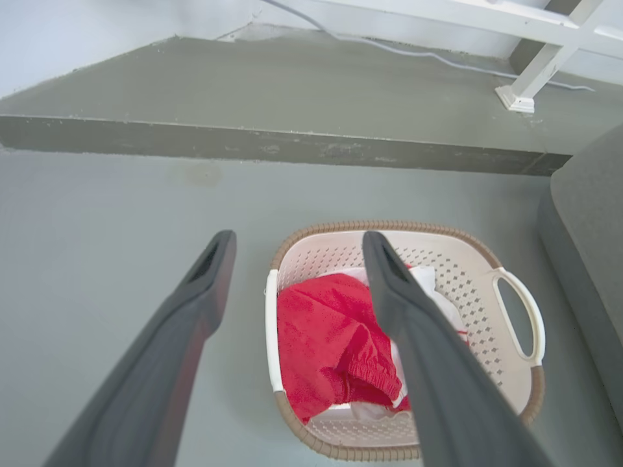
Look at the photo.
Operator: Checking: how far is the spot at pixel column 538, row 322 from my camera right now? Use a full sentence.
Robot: The spot at pixel column 538, row 322 lies at roughly 13.5in from the camera.
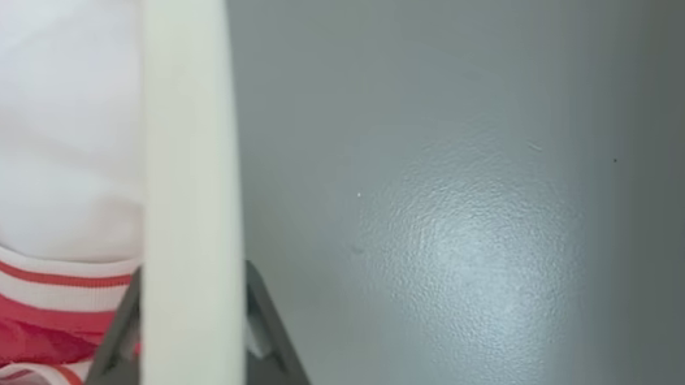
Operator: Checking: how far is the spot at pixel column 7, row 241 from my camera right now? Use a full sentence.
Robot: The spot at pixel column 7, row 241 lies at roughly 5.9in from the camera.
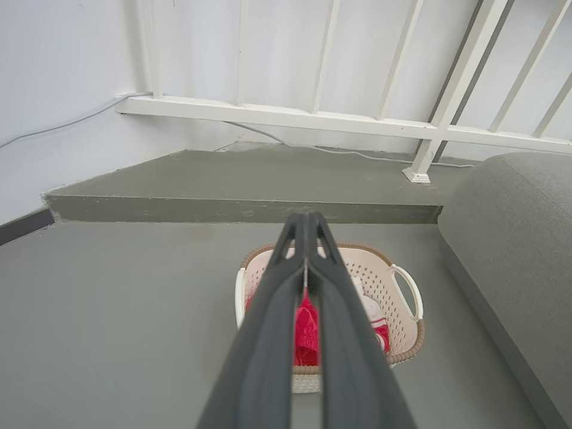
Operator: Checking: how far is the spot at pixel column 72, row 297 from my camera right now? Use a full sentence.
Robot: The spot at pixel column 72, row 297 lies at roughly 21.7in from the camera.
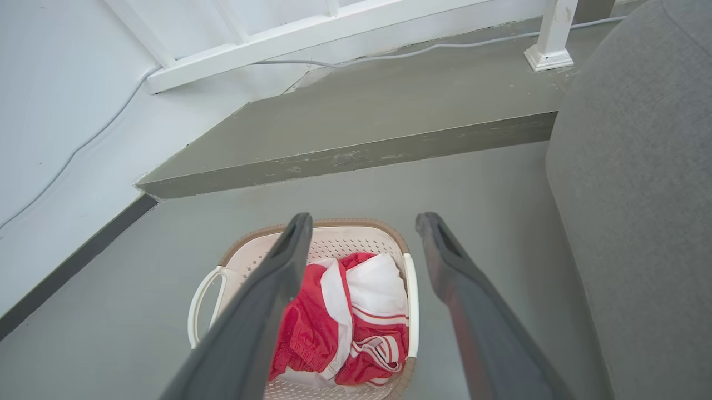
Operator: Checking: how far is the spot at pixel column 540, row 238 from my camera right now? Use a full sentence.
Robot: The spot at pixel column 540, row 238 lies at roughly 16.4in from the camera.
